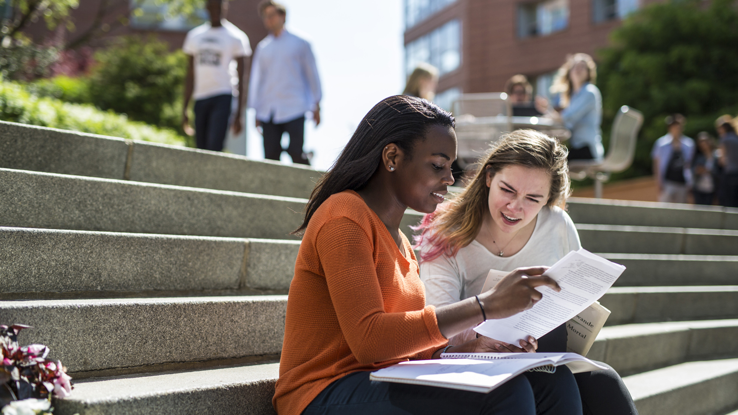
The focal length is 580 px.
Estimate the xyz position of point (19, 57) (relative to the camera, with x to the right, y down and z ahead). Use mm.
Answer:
(-4278, -1833, 7066)

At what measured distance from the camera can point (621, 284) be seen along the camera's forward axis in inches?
176

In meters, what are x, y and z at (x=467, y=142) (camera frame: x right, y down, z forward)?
(1.15, -0.76, 6.72)

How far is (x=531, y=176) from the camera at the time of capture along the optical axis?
2.33m

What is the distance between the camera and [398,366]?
1.62m

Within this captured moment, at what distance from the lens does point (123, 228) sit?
286cm

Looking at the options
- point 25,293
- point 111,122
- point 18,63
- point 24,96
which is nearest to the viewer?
point 25,293

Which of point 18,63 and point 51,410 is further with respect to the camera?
point 18,63

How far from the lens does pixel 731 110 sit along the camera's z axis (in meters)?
13.7

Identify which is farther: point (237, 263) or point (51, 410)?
point (237, 263)

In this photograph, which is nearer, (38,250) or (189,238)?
(38,250)

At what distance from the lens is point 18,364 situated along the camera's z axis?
1.47m

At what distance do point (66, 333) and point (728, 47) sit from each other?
1721 centimetres

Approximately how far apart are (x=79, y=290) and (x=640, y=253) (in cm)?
458

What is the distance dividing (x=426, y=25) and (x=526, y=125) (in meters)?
20.3

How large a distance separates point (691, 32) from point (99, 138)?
16.2m

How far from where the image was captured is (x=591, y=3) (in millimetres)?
19766

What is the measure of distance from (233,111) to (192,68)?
57cm

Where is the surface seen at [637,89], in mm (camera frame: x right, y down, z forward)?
(7336, -3218, 15758)

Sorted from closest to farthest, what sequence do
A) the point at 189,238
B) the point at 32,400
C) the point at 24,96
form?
the point at 32,400 < the point at 189,238 < the point at 24,96

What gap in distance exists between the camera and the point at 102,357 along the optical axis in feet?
6.83

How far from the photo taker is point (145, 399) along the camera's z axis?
176 cm

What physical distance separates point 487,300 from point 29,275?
5.73 feet
